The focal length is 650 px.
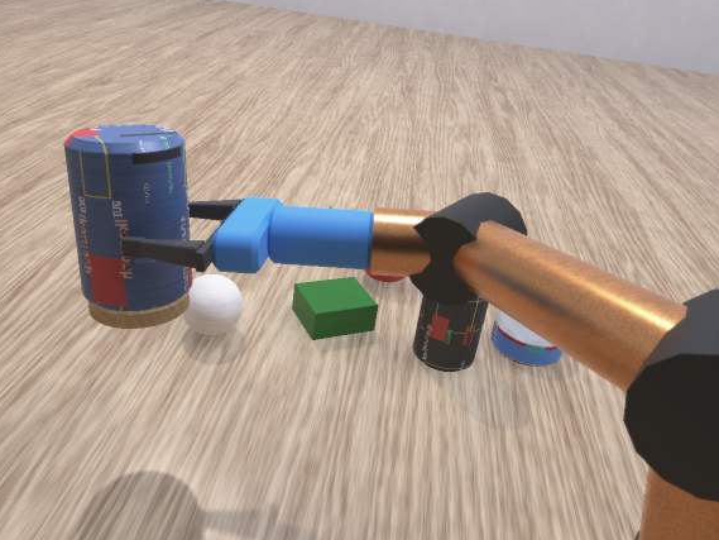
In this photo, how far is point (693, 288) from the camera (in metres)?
0.978

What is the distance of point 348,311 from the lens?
29.06 inches

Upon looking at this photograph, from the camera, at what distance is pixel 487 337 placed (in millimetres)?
790

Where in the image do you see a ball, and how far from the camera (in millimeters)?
(212, 305), 682 millimeters

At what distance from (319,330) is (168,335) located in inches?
6.46

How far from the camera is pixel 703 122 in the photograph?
2.018 m

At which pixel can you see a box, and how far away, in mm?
(334, 307), 734 mm

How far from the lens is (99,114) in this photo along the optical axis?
133.9 cm

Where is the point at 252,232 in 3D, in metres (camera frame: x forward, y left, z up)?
(0.453, 0.075, 0.026)

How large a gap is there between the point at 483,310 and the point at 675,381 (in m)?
0.424

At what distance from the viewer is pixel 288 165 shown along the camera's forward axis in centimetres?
122.1

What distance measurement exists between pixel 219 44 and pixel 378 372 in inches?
67.51

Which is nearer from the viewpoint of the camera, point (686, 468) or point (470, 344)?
point (686, 468)

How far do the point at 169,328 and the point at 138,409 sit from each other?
0.133 meters

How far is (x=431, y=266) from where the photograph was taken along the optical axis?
46.9cm

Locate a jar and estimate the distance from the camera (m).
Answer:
(124,204), 0.454 m

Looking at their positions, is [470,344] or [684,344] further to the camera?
[470,344]

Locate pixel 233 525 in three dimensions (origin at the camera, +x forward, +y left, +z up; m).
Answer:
(0.509, 0.098, -0.198)

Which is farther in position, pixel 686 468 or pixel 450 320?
pixel 450 320

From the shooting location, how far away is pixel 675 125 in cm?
192.2
